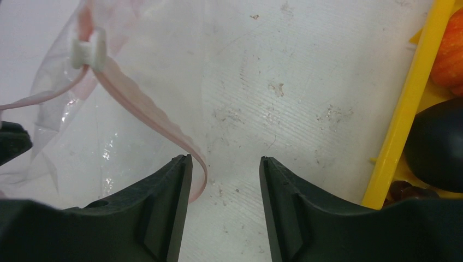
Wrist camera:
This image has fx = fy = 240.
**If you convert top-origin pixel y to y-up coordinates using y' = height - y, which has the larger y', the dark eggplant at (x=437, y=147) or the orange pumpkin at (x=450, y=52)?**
the orange pumpkin

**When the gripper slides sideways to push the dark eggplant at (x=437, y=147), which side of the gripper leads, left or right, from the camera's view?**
right

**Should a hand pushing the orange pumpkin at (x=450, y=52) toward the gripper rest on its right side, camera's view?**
yes

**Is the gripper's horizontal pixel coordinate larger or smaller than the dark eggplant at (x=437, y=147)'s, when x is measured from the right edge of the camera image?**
larger

